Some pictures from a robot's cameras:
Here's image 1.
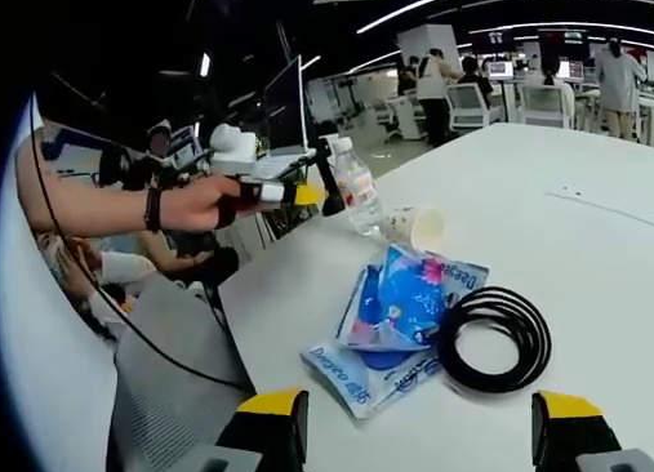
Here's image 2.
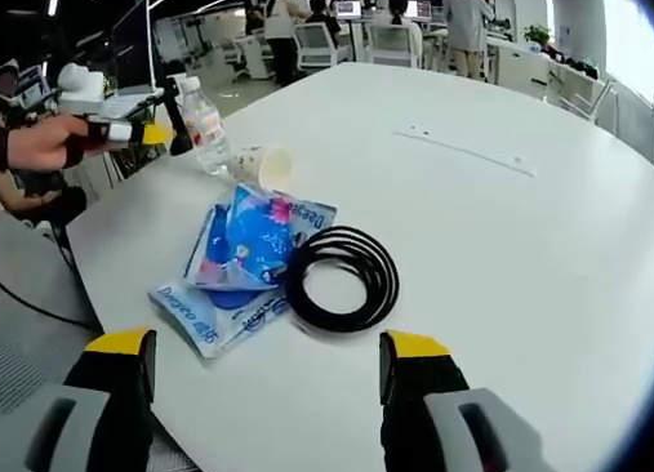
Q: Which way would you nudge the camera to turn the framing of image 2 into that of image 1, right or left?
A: Left.
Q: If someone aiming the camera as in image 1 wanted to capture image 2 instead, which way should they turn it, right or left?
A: Right.
